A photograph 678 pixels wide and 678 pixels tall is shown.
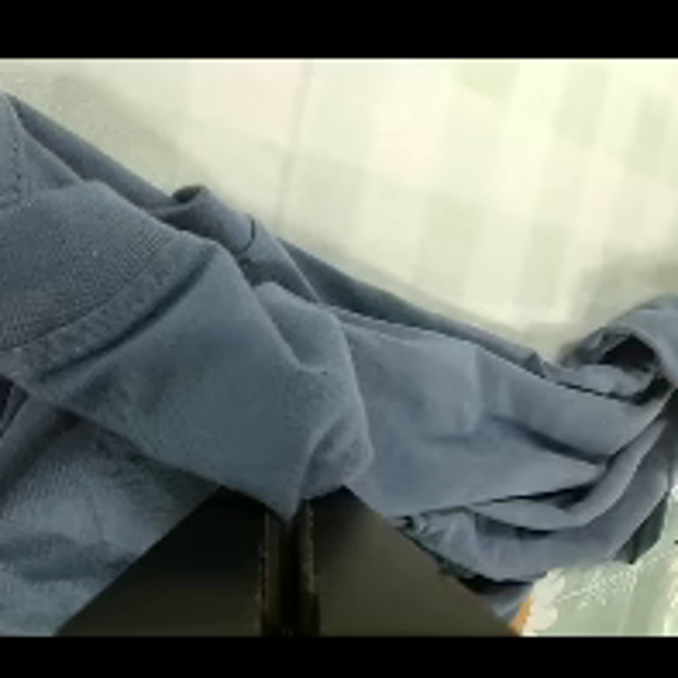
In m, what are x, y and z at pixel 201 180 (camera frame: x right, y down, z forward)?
(-0.040, -0.046, 0.238)

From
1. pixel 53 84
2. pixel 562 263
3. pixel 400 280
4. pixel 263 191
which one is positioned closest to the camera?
pixel 53 84

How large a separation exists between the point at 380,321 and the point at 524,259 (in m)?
0.106

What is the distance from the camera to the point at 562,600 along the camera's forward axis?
0.497m

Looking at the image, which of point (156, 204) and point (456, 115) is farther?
point (456, 115)

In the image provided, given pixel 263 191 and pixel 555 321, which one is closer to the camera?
pixel 263 191

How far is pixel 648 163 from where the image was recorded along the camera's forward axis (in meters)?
0.442

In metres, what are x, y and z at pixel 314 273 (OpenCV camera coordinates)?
(-0.008, -0.022, 0.273)

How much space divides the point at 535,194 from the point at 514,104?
44 mm

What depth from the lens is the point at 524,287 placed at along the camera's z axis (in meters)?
0.381

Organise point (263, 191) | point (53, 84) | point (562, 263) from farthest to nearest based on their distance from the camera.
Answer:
1. point (562, 263)
2. point (263, 191)
3. point (53, 84)

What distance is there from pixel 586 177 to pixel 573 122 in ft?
0.104

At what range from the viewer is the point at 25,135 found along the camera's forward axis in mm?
184

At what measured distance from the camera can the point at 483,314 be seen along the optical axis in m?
0.362

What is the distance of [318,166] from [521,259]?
0.137m

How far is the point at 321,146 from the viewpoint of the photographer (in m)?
0.270

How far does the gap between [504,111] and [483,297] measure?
77 millimetres

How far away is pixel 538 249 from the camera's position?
38.3 centimetres

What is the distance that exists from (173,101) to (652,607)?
55.1cm

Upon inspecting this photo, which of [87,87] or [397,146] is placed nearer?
[87,87]

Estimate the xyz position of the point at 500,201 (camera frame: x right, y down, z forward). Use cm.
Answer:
(6.8, -5.8, 35.1)

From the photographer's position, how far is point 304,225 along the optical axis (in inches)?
10.70

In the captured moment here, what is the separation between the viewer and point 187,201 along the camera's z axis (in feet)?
0.764
